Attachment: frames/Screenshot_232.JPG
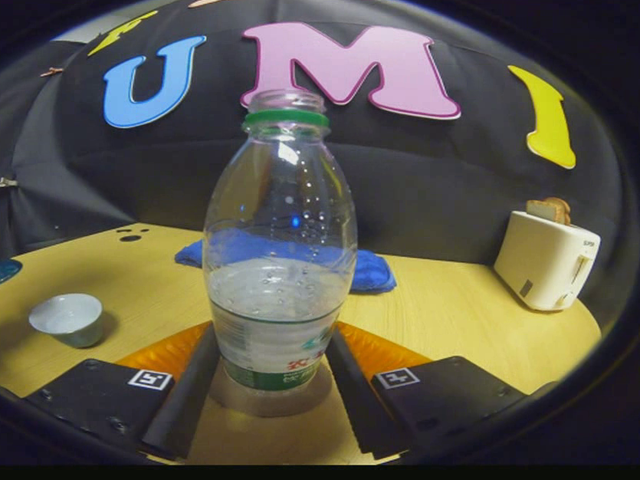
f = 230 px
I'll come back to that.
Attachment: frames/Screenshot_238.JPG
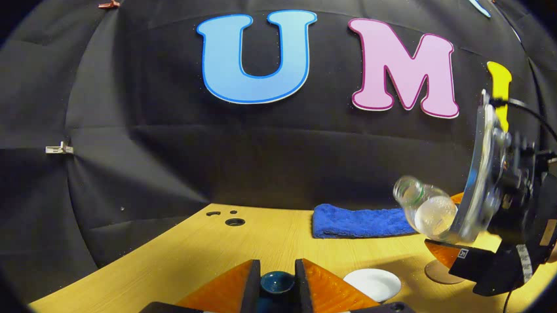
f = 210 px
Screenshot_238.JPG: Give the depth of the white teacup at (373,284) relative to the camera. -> Around 23.2 cm
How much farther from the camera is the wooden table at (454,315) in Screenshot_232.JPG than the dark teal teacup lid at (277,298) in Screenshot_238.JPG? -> 15.2 cm
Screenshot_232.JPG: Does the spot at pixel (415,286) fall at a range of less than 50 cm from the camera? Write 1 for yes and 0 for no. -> 1
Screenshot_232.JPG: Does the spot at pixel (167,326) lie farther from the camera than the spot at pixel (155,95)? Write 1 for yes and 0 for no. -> 0
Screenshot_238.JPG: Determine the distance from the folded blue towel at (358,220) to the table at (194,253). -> Around 41.3 cm
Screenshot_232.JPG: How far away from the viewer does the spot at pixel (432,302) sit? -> Around 28.9 cm
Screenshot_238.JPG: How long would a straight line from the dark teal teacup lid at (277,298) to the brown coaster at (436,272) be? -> Around 32.0 cm
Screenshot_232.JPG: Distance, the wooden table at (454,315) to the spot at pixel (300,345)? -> Around 26.1 cm
